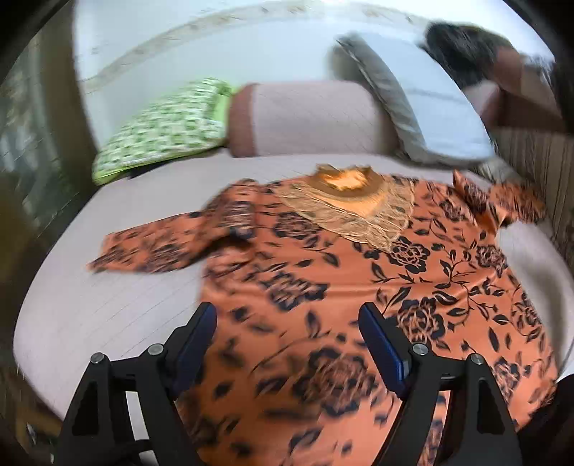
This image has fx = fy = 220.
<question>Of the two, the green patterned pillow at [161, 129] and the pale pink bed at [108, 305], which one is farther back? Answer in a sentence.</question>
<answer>Of the green patterned pillow at [161, 129] and the pale pink bed at [108, 305], the one sitting further away is the green patterned pillow.</answer>
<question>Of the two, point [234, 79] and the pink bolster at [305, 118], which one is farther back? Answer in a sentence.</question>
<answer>Of point [234, 79] and the pink bolster at [305, 118], the one sitting further away is point [234, 79].</answer>
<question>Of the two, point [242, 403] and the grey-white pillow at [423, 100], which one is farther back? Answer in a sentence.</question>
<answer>Of point [242, 403] and the grey-white pillow at [423, 100], the one sitting further away is the grey-white pillow at [423, 100].</answer>
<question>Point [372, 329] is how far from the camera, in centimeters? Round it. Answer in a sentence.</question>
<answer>Point [372, 329] has a depth from the camera of 9 cm.</answer>
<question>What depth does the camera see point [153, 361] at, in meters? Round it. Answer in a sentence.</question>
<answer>From the lens, point [153, 361] is about 0.06 m away.</answer>
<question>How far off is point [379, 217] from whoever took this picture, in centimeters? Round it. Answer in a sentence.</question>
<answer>The camera sees point [379, 217] at a depth of 37 cm.</answer>
